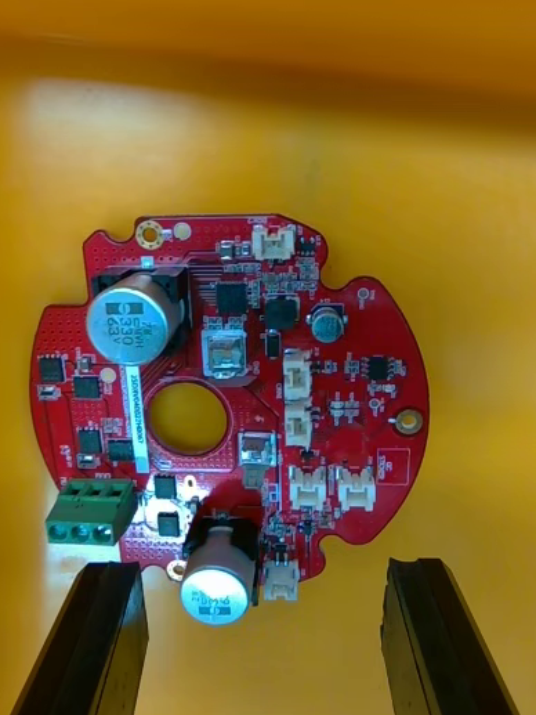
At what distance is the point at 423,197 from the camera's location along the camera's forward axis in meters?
0.121

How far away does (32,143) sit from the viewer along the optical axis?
0.110m

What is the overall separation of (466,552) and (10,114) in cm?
15.9

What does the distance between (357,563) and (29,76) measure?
14.4cm

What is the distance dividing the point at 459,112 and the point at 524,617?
0.145 metres

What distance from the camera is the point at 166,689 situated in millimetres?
164

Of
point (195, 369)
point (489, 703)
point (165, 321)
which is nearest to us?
point (489, 703)

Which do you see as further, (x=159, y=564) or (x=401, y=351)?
(x=159, y=564)

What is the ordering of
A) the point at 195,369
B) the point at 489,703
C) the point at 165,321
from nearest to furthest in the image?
1. the point at 489,703
2. the point at 165,321
3. the point at 195,369

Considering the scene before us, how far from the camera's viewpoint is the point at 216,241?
11.1 centimetres

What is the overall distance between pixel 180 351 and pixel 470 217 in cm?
7.3

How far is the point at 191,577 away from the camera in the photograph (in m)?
0.121

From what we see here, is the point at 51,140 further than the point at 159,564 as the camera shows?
No

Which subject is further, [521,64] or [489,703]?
[521,64]

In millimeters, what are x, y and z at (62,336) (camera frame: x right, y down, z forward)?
(-46, -5, 120)

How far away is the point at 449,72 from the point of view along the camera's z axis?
11.3 centimetres

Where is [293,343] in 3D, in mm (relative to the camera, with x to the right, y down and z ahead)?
(5, -3, 117)

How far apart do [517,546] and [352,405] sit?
76 millimetres

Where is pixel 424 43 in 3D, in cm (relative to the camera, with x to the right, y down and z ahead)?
(3.3, -6.6, 11.0)

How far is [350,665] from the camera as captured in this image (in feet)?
0.547

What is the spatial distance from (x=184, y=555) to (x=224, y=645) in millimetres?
47

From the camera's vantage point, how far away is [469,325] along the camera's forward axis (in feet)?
0.436

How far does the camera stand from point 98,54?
0.347 feet
